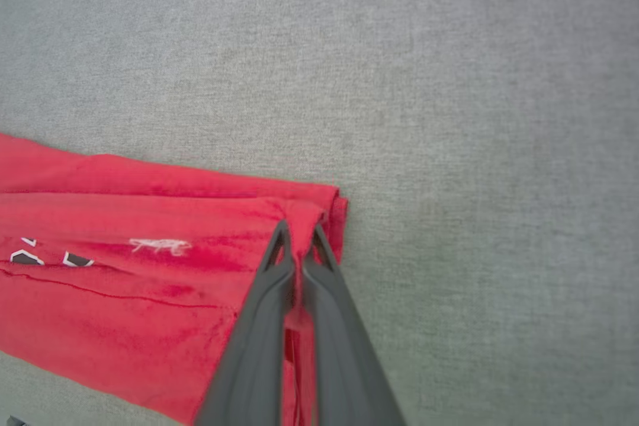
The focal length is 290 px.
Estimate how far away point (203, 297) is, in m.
0.151
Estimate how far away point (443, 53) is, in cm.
14.4
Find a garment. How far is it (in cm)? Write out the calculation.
Position in the image: (114, 243)
Edges: (90, 387), (131, 160)
Size in the image = √((131 - 90)² + (387 - 160)²) = 231 px
True size ≈ 13.7 cm
Distance = focal length · true size / size in the image = 290 · 13.7 / 231 = 17.2 cm
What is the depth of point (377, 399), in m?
0.052
